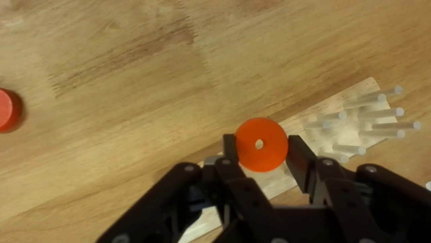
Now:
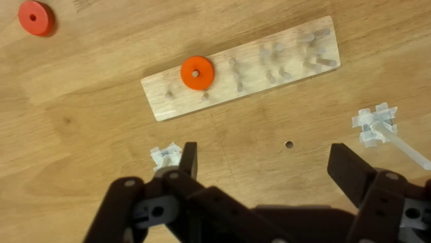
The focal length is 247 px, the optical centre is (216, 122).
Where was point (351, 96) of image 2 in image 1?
[411, 167]
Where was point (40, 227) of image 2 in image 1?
out of view
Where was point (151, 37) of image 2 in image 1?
[156, 120]
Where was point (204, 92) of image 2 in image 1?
hidden
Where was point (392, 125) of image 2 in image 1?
out of view
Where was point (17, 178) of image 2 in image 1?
out of view
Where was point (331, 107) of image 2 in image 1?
hidden
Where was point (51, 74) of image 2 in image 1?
[4, 185]
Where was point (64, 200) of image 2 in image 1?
out of view
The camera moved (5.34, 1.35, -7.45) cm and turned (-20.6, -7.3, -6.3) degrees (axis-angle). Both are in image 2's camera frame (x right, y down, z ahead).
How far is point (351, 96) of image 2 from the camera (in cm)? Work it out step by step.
Match in image 1: (411, 167)
Lens distortion: small
With the camera's turn undone = (411, 167) rotated by (20.6, 7.3, 6.3) degrees = (462, 103)
Shift in x = 462 - 351 = 111 px
Pixels from centre = 462 - 216 = 246 px
Depth = (focal length * move right - pixels from centre * move ahead) / shift = (247 * 5.34 - 246 * (-7.45)) / 111 = (1318.98 - (-1832.7)) / 111 = 3151.68 / 111 = 28.4 cm
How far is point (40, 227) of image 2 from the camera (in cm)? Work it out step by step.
Match in image 1: out of view, so can't triangulate
Depth ≈ 37.3 cm
